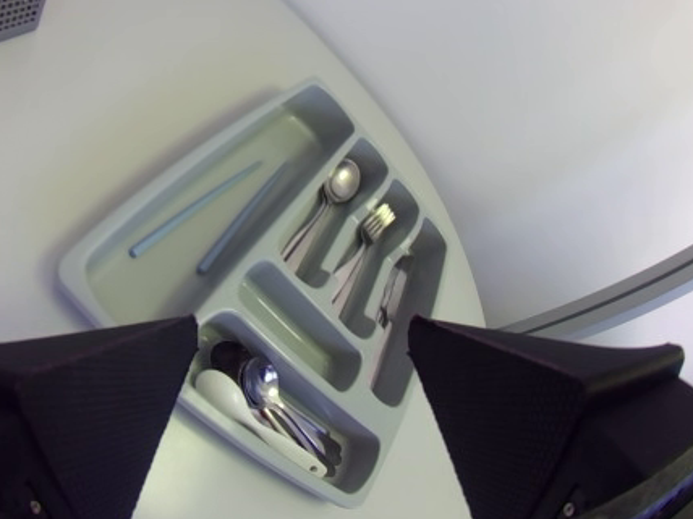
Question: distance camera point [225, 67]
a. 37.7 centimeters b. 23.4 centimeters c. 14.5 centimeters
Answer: a

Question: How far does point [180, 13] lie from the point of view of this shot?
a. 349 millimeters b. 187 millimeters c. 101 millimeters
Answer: a

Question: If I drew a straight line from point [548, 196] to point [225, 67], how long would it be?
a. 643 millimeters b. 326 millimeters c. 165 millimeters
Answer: a

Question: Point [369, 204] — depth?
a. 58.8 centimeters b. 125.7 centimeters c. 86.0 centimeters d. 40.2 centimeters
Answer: d

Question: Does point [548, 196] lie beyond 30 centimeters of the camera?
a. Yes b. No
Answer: a

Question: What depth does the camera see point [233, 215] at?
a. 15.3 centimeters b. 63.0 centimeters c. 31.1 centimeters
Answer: c

